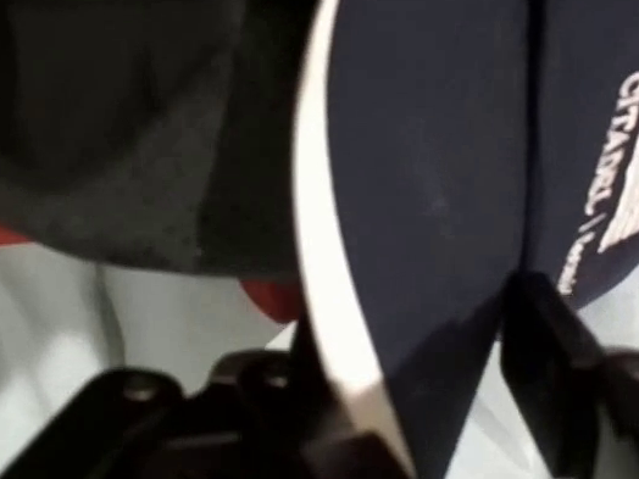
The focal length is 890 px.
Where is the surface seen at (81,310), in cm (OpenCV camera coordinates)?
(-7.1, 2.1, 26.1)

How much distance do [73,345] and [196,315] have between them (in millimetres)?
38

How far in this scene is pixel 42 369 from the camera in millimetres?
264

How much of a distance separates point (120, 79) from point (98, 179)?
1.6 cm

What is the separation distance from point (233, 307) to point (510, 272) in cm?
12.1

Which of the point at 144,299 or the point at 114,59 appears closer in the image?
the point at 114,59

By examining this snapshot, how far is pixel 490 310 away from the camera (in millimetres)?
172

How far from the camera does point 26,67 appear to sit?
12.9cm

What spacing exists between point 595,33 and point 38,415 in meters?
0.19

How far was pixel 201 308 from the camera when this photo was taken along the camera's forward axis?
0.897 feet

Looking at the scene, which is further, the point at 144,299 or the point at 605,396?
the point at 144,299

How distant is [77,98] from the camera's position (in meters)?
0.13

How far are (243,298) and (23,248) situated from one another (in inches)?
2.69

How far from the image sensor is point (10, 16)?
0.13 m

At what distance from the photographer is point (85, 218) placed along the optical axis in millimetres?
140

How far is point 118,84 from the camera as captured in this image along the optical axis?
13.5 cm

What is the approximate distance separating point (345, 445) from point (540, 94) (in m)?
0.09

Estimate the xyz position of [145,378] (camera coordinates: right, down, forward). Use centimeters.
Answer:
(-2.4, 1.9, 12.1)

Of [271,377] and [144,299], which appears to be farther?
[144,299]

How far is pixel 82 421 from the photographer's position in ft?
0.36

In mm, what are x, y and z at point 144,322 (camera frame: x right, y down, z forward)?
(-53, 25, 269)
